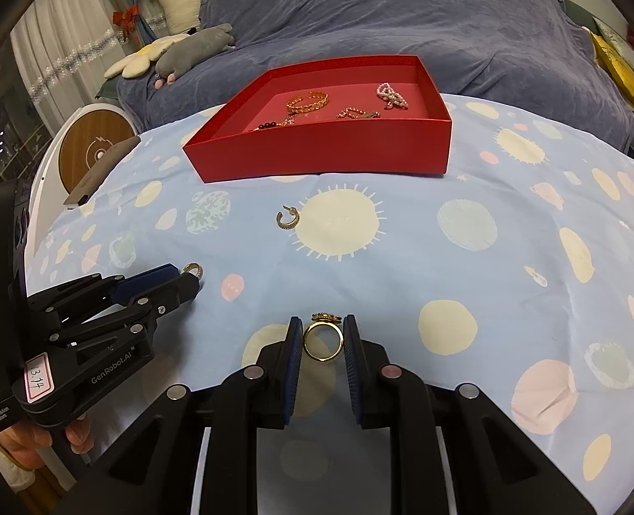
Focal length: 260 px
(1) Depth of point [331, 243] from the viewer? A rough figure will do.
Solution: Approximately 17 cm.
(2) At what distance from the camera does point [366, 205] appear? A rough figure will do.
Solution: Approximately 18 cm.
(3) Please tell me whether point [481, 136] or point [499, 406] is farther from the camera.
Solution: Point [481, 136].
